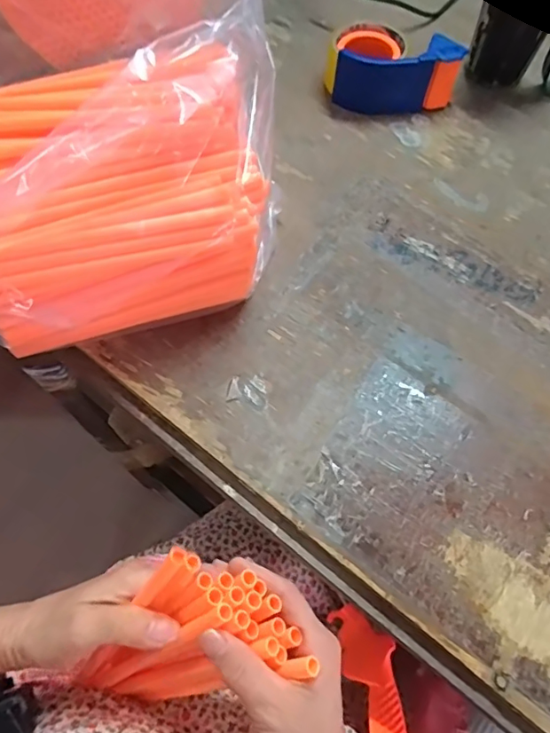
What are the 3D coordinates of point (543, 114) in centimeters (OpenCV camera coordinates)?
(30.9, -29.0, 57.8)

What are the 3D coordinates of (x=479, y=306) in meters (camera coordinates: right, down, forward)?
(0.190, -0.056, 0.467)

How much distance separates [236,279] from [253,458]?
14.6 cm

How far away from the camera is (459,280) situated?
482mm

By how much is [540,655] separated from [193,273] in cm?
37.1

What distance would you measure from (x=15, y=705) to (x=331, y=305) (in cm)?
37.8

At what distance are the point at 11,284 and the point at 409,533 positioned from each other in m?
0.34

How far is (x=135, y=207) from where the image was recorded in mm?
362

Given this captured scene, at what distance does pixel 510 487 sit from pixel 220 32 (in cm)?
40.2

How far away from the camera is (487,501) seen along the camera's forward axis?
0.40m

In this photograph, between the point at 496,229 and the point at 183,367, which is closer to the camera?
the point at 183,367

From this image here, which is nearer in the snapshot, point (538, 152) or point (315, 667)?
point (315, 667)

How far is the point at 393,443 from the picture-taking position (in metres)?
0.41

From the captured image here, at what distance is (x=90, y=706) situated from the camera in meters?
0.35

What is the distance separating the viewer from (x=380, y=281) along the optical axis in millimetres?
477

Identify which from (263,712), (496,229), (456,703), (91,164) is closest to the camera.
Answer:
(263,712)

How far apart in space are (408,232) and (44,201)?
33.4 centimetres

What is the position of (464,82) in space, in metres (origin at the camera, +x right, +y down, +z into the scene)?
(0.222, -0.333, 0.589)

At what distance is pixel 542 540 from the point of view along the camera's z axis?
0.38 metres

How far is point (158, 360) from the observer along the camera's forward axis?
436 millimetres

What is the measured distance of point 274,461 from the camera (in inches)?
15.84

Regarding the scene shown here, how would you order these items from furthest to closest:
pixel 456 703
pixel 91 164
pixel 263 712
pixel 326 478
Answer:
pixel 456 703
pixel 326 478
pixel 91 164
pixel 263 712

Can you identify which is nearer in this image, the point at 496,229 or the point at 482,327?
the point at 482,327
